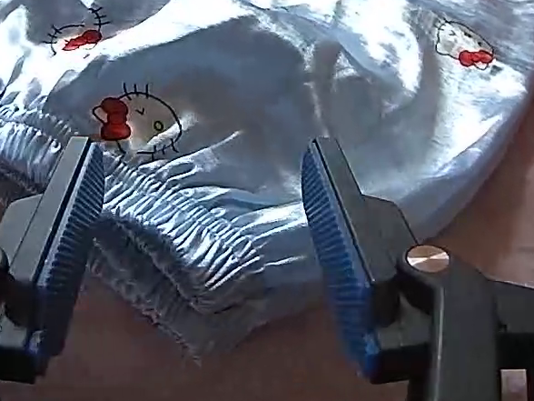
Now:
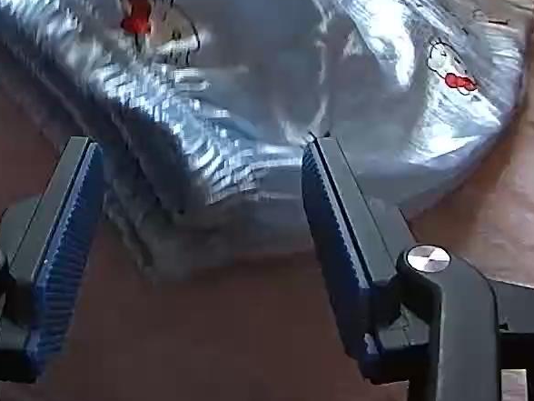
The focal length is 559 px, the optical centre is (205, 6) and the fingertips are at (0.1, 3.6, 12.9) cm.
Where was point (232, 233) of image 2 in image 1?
[250, 304]
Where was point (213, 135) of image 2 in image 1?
[210, 219]
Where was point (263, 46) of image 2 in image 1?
[250, 104]
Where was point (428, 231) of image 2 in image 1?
[463, 233]
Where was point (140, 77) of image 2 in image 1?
[130, 183]
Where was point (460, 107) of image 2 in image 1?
[481, 85]
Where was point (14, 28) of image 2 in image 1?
[7, 166]
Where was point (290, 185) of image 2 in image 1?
[297, 246]
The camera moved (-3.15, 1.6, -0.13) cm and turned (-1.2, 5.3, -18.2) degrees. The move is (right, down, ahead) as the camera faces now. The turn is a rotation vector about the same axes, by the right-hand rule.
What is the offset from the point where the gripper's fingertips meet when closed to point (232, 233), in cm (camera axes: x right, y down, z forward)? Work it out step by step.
In image 1: (250, 304)
Lens distortion: significant, but it mostly cancels in the depth
With the camera's turn undone = (250, 304) rotated by (1.2, -5.3, 18.2) degrees = (106, 282)
Parallax in x = 106 - 232 = -126 px
Pixels from centre = 106 - 205 = -99 px
Depth = (focal length * move right - pixels from centre * move ahead) / parallax = (559 * (-3.15) - (-99) * (-0.13)) / (-126) = (-1760.85 - 12.87) / (-126) = -1773.72 / (-126) = 14.1 cm
Right of the camera: about 0.7 cm
Down from the camera: about 6.0 cm
Offset = (right, down, depth) - fingertips = (0.7, 6.0, 14.1) - (0.1, 3.6, 12.9) = (0.6, 2.4, 1.2) cm
Would the fingertips close on that exact spot? no
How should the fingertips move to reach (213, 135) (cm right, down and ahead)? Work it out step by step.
In image 1: (210, 219)
Lens distortion: significant, but it mostly cancels in the depth
With the camera's turn undone = (210, 219) rotated by (1.2, -5.3, 18.2) degrees = (94, 190)
Parallax in x = 94 - 213 = -119 px
Pixels from centre = 94 - 205 = -111 px
Depth = (focal length * move right - pixels from centre * move ahead) / parallax = (559 * (-3.15) - (-111) * (-0.13)) / (-119) = (-1760.85 - 14.43) / (-119) = -1775.28 / (-119) = 14.9 cm
Right of the camera = (x - centre x) * depth / focal length = (213 - 205) * 14.9 / 559 = 0.2 cm
Down from the camera = (y - centre y) * depth / focal length = (135 - 6) * 14.9 / 559 = 3.4 cm
Offset = (right, down, depth) - fingertips = (0.2, 3.4, 14.9) - (0.1, 3.6, 12.9) = (0.1, -0.2, 2.0) cm
Would the fingertips close on that exact spot? no
